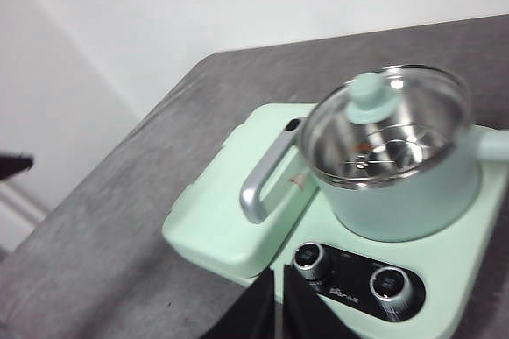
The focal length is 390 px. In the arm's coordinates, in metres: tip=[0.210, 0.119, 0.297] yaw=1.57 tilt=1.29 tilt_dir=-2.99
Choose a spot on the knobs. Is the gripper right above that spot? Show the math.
Knobs: pixel (311, 257)
Where the gripper would land: below the picture
Offset right in the picture ≈ -0.059 m
Offset up in the picture ≈ 0.177 m
Picture right, in the arm's axes = (cos(yaw), sin(yaw)) = (cos(1.57), sin(1.57)) = (0.001, 1.000)
Picture up, in the arm's axes = (-sin(yaw), cos(yaw)) = (-1.000, 0.001)
Move = offset right * picture right + offset up * picture up = -0.059 * (0.001, 1.000) + 0.177 * (-1.000, 0.001) = (-0.177, -0.059) m
Goal = tip + move = (0.210, 0.119) + (-0.177, -0.059) = (0.033, 0.060) m
Length of the move = sqrt((-0.177)^2 + (-0.059)^2) = 0.187 m
Lined up (within 0.02 m)? 0.187 >= 0.02, so no
